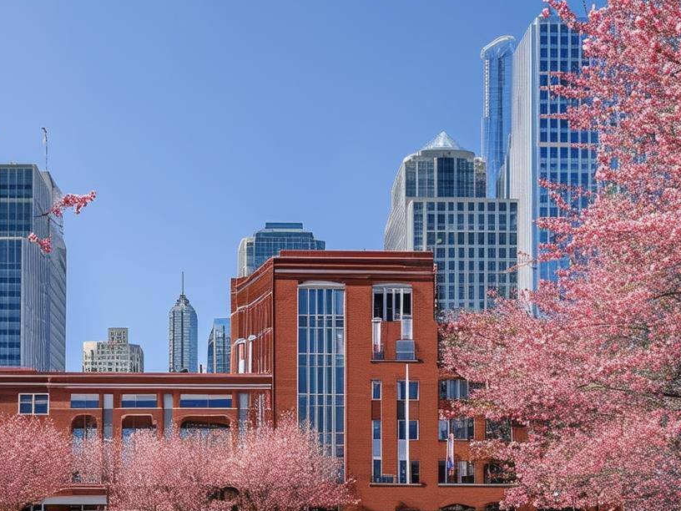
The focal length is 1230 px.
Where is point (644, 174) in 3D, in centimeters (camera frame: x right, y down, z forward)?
(513, -136, 2120)

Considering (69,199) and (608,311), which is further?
(608,311)

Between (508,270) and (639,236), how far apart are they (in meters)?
9.15

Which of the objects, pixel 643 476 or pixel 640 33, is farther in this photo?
pixel 643 476

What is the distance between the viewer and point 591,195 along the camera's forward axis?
2790 centimetres

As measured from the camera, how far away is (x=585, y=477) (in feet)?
136

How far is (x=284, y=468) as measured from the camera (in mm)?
75464

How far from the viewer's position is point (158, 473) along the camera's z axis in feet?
250

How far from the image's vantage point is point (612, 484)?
3989cm

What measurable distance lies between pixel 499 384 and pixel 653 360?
28518mm

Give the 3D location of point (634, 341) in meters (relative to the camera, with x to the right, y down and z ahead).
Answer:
(5.42, 1.60, 23.17)

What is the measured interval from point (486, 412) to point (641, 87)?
57.5m

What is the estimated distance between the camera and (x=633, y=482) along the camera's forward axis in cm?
3745

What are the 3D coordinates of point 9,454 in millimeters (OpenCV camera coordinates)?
(-19464, 11729, 71456)

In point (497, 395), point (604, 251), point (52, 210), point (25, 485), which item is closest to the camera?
point (52, 210)

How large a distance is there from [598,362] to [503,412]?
142ft

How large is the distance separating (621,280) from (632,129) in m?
2.63

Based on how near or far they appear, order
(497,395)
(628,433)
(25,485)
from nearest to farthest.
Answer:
(628,433)
(497,395)
(25,485)

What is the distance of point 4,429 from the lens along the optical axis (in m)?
76.0

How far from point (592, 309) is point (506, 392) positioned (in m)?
21.2

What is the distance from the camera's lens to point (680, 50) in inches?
717

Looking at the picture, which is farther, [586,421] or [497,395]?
[497,395]

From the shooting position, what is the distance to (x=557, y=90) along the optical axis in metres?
25.2
